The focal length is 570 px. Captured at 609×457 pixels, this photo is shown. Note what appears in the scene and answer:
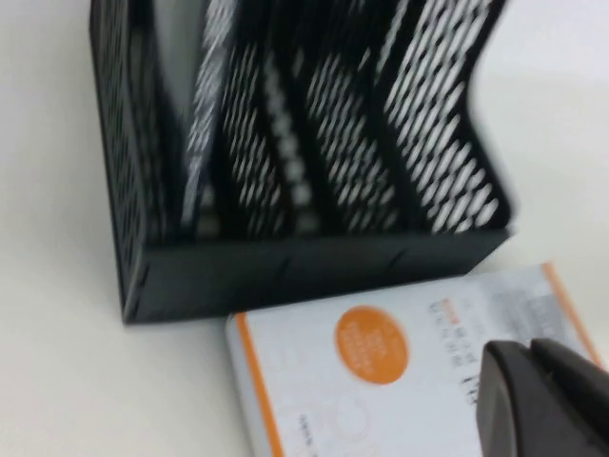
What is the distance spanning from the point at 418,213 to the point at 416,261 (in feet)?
0.268

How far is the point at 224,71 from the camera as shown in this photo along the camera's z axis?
0.274 m

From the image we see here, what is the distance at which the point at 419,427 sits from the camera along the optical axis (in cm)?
33.7

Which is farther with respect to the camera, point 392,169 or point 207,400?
point 392,169

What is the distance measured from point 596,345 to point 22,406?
0.445 meters

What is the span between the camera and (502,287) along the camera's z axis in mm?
424

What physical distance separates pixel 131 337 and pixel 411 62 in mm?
312

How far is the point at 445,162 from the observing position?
0.453 meters

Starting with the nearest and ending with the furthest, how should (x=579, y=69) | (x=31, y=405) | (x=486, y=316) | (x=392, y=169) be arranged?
(x=31, y=405) < (x=486, y=316) < (x=392, y=169) < (x=579, y=69)

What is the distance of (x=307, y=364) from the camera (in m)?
0.340

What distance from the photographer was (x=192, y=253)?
0.314 meters

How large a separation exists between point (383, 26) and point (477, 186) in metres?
0.173

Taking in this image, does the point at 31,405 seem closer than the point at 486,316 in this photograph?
Yes

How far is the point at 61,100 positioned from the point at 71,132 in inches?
1.33

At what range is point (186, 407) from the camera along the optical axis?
35.5 cm

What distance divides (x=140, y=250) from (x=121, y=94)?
11.0 cm

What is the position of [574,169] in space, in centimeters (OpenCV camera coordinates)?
(30.1, -6.8, 64.5)

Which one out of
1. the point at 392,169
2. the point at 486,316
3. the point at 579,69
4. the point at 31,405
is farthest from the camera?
the point at 579,69

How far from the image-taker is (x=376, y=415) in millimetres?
333

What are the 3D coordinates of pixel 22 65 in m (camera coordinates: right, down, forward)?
(-0.230, -0.134, 0.465)

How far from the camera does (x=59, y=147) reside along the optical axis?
436 millimetres

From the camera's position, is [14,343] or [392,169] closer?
[14,343]

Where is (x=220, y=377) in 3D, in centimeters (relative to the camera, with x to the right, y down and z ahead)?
(-5.6, 9.6, 37.4)
